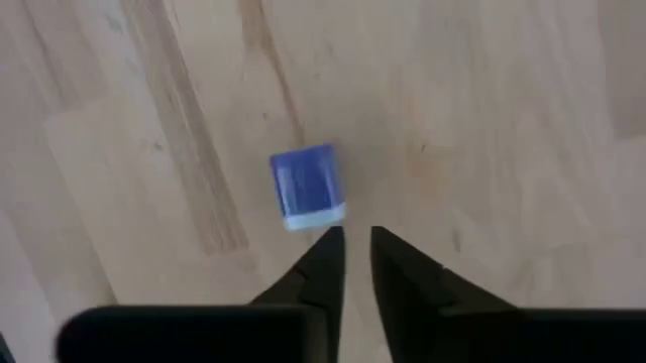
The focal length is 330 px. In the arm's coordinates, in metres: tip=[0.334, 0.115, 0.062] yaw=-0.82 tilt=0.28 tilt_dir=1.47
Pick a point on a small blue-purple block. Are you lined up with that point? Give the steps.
Small blue-purple block: pixel (308, 188)
Going straight down, the gripper lands at: (366, 202)
Offset right in the image ≈ -0.022 m
Offset up in the image ≈ 0.012 m
Image right, in the arm's axes = (cos(yaw), sin(yaw)) = (cos(-0.82), sin(-0.82)) = (0.682, -0.731)
Image up, in the arm's axes = (-sin(yaw), cos(yaw)) = (0.731, 0.682)
Move = offset right · image right + offset up · image up = -0.022 · (0.682, -0.731) + 0.012 · (0.731, 0.682) = (-0.006, 0.024) m
New position = tip + move = (0.334, 0.115) + (-0.006, 0.024) = (0.328, 0.139) m
Length of the move = √((-0.006)² + 0.024²) = 0.025 m
Lined up (within 0.02 m)? 0.025 ≥ 0.02, so no
